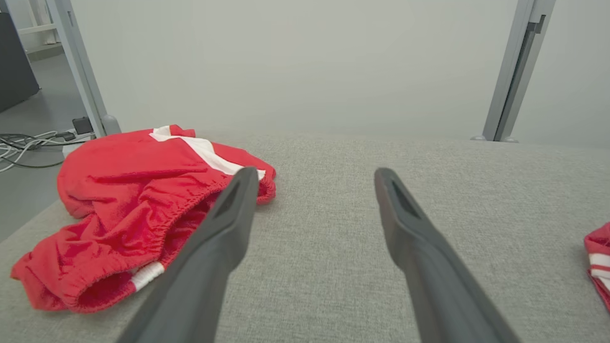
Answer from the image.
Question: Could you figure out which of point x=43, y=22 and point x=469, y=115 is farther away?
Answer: Point x=43, y=22 sits farther back.

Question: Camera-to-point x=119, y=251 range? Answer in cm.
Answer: The camera is 22.9 centimeters from point x=119, y=251.

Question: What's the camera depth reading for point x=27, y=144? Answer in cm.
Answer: Close to 122.8 centimeters.

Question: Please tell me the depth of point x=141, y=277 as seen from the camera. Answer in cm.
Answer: Its depth is about 21.6 centimeters.

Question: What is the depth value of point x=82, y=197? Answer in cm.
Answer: About 26.9 centimeters.

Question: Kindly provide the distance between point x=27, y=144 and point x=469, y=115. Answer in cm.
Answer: Estimated: 158.0 centimeters.

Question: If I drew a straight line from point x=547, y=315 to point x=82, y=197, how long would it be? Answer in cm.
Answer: About 36.1 centimeters.

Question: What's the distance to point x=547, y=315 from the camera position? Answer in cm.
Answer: Approximately 18.0 centimeters.

